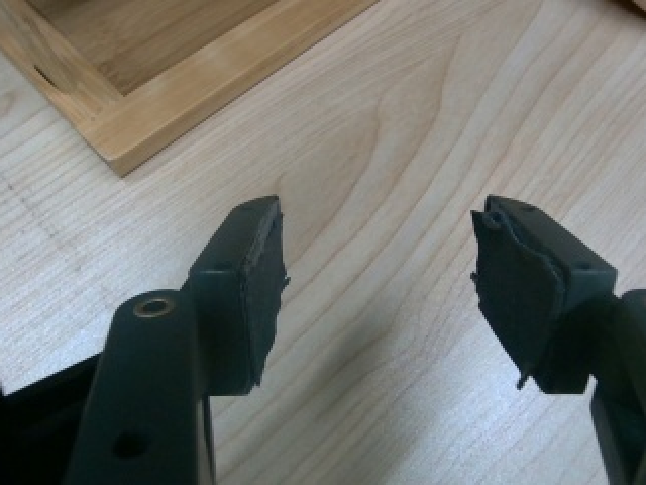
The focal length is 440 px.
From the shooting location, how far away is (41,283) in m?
0.147

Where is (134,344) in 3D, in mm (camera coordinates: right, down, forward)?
(-28, 15, 68)

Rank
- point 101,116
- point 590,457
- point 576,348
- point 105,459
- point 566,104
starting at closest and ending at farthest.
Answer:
point 105,459, point 576,348, point 590,457, point 101,116, point 566,104

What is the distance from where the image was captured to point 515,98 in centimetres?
18.2

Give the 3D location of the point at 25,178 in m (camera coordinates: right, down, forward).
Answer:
(-0.105, -0.022, 0.162)

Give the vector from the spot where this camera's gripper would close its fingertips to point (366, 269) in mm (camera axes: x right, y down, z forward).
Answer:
(-2, 2, 39)

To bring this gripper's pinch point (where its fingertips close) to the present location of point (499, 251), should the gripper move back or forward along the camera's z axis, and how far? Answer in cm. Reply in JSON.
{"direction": "back", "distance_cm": 1.9}

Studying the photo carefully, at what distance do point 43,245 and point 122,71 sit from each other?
0.235 feet

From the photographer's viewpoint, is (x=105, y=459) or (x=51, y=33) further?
(x=51, y=33)

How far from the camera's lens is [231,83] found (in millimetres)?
169

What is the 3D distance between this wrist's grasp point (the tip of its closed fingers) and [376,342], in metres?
0.039

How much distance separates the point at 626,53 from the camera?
194mm

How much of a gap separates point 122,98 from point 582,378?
16.6 cm

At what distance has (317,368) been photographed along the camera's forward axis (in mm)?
139

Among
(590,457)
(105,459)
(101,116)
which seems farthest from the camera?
(101,116)

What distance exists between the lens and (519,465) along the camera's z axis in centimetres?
12.9

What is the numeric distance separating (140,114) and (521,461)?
0.172m

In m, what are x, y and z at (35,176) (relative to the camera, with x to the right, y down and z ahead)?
(-0.102, -0.023, 0.162)

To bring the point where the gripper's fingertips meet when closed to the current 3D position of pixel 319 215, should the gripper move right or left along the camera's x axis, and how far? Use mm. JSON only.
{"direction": "left", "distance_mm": 18}

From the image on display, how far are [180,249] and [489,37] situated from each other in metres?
0.163

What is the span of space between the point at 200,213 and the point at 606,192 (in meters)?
0.156

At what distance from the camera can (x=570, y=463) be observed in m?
0.129

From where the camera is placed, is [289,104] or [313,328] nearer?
[313,328]

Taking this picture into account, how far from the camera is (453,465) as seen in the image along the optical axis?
0.129 meters

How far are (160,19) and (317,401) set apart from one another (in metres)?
0.162

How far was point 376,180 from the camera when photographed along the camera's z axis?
0.165 meters

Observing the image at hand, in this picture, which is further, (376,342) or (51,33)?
(51,33)
